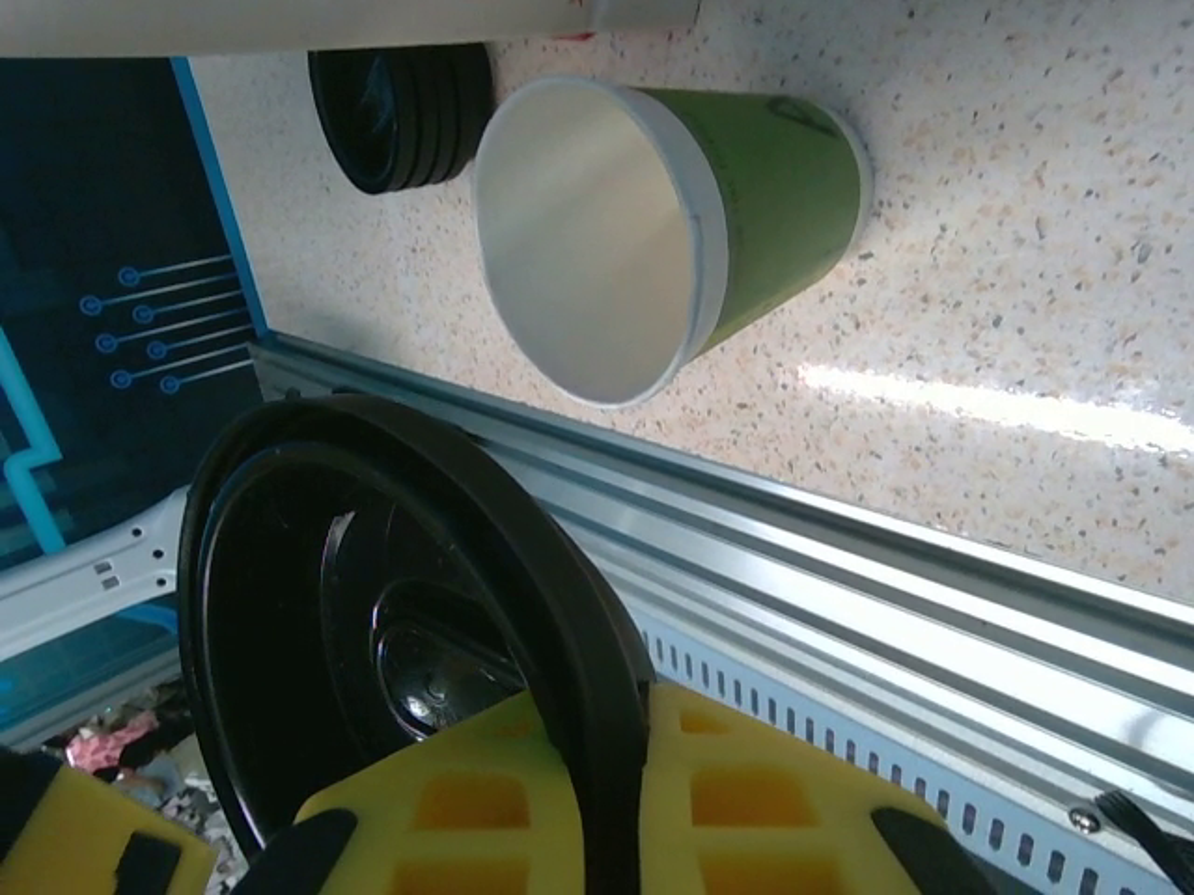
What is the longest dimension of the takeout coffee cup @ [765, 185]? [inches] Round it. Digits only.
Answer:
5
Camera distance of the table @ [1045, 224]? [inches] Round it. Digits only.
Answer:
8
1.8 inches wide hole, the takeout coffee cup @ [765, 185] pass or not
Write 1 for yes and 0 for no.
Answer:
0
Distance of the takeout coffee cup @ [765, 185] from the lens? [inches] Round it. Digits only.
Answer:
7
